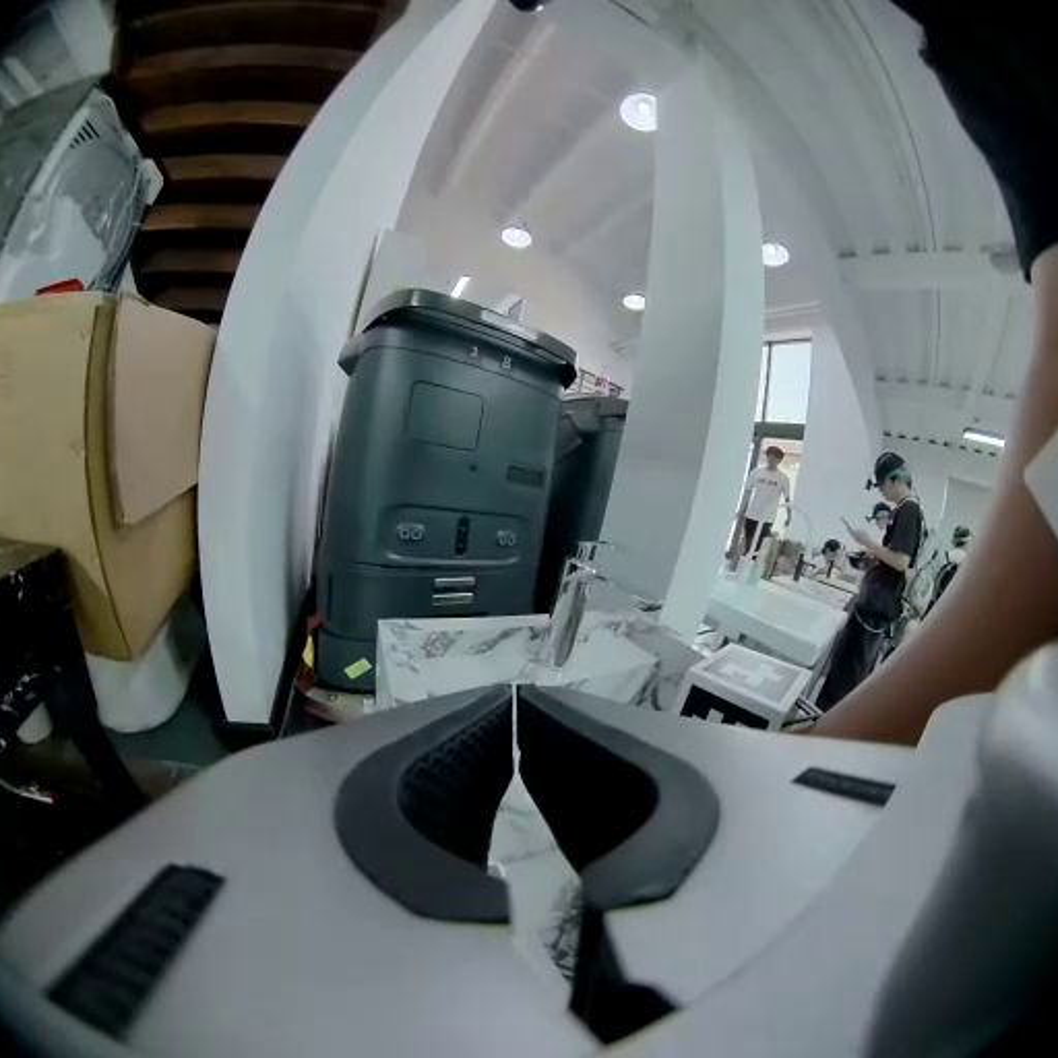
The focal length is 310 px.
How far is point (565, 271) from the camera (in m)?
3.897
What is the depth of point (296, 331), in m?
0.505
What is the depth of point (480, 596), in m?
0.755
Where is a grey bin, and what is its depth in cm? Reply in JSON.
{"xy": [437, 505], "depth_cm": 65.4}
